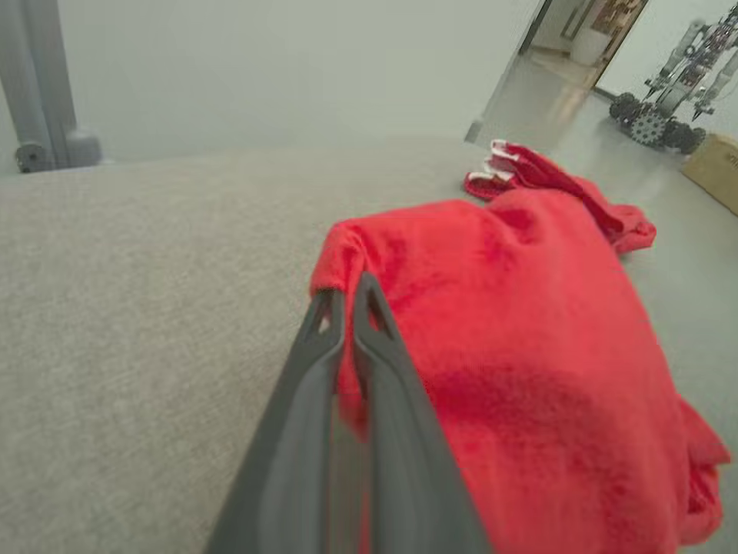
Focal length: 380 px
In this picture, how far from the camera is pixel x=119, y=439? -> 12.3cm.
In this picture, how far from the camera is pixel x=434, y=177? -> 36.6cm.
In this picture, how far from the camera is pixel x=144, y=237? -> 18.7cm.
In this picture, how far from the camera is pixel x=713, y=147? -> 212.6cm.
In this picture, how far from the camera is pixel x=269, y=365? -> 16.4cm.
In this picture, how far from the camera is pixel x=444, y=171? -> 38.2cm.
